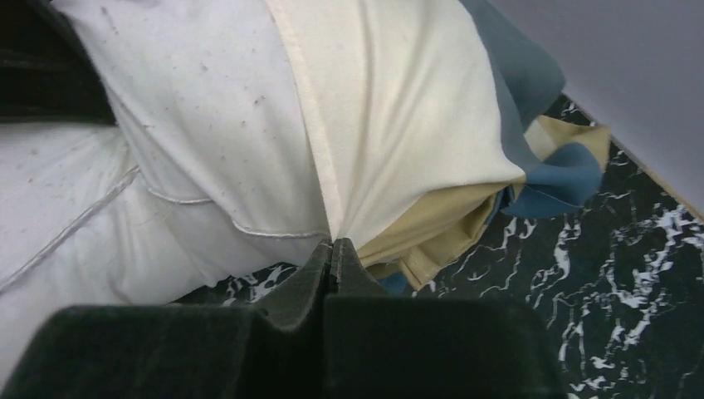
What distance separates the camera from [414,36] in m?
0.159

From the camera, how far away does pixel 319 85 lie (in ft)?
0.472

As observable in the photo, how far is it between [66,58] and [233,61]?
0.064m

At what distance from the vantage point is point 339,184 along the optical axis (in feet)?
0.473

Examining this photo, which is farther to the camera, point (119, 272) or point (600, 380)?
point (600, 380)

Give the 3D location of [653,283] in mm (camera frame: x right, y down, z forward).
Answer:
(325, 86, 384)

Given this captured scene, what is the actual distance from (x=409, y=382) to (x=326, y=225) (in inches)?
5.29

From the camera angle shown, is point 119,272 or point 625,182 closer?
point 119,272

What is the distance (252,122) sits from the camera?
140mm

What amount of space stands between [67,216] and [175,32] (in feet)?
0.283

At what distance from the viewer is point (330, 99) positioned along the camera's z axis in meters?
0.144

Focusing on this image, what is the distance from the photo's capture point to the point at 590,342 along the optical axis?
1.154 feet

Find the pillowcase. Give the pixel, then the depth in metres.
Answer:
(398, 125), 0.149 metres

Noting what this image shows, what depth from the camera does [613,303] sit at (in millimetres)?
369

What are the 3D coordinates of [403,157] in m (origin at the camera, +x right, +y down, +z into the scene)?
(0.021, -0.019, 0.150)

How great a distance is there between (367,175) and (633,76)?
16.82 inches

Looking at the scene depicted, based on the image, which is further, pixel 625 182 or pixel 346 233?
pixel 625 182

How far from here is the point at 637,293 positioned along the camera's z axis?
0.376m
